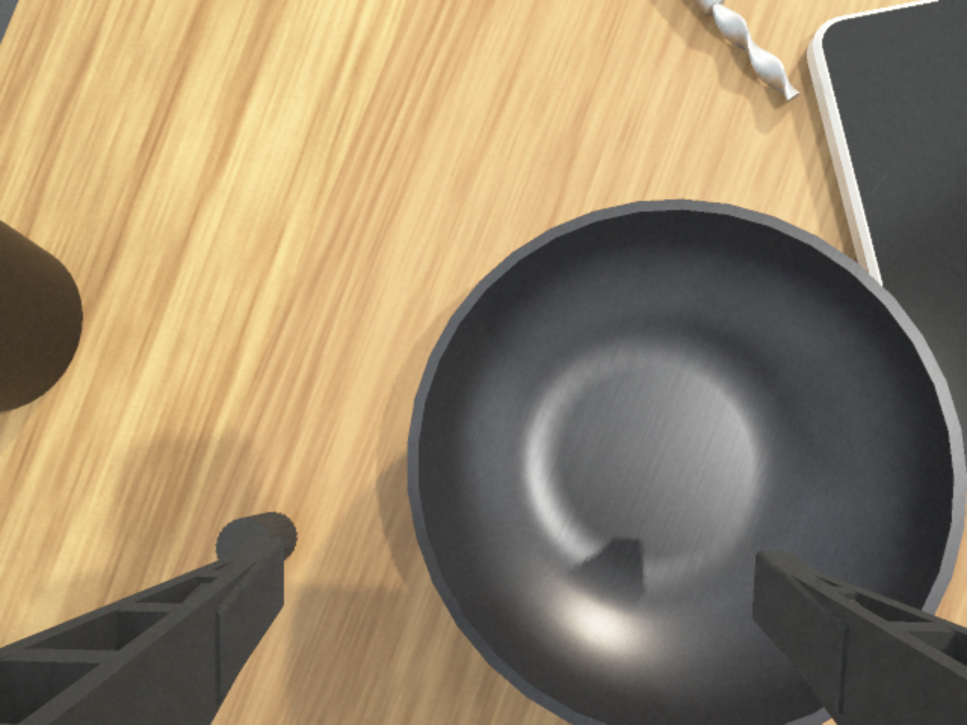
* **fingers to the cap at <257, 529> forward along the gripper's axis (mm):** 49
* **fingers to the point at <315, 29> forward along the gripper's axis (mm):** 105
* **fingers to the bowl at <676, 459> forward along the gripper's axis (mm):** 58
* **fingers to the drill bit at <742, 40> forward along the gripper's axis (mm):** 83
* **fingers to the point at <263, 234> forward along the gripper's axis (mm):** 91
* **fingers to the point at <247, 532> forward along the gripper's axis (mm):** 49
